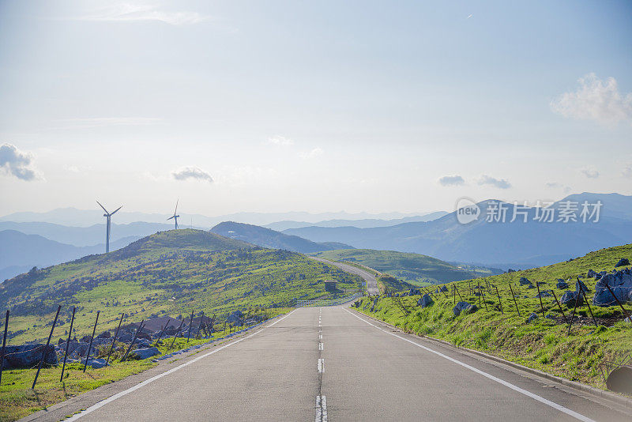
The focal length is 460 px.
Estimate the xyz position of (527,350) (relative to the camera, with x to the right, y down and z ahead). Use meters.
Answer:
(8.23, 5.43, 17.84)

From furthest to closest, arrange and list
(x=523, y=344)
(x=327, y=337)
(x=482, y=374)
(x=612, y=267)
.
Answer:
(x=612, y=267) > (x=327, y=337) > (x=523, y=344) > (x=482, y=374)

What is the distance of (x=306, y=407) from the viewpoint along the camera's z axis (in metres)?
10.4

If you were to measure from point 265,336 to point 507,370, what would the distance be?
20403mm

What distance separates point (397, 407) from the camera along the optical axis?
33.8 ft

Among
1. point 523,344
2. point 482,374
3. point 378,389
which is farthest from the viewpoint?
point 523,344

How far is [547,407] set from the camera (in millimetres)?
10227

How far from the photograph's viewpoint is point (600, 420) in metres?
9.12

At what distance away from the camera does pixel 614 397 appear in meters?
10.7

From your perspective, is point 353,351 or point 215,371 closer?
point 215,371

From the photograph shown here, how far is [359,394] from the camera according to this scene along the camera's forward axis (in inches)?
461

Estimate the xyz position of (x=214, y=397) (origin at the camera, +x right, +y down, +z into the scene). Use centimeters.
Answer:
(-263, 482, 1187)

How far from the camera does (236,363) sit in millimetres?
18594

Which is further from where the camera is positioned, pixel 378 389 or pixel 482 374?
pixel 482 374

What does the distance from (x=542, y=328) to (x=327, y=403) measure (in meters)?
12.0

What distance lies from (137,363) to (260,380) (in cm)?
801

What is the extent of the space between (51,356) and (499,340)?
796 inches

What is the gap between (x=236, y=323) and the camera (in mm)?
59531

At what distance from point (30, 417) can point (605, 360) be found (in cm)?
1483

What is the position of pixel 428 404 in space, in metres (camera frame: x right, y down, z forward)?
(2.61, 4.48, 10.62)

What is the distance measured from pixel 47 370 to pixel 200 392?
10.2 meters

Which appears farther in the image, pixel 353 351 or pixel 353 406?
pixel 353 351

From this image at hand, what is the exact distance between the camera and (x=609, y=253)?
179 feet
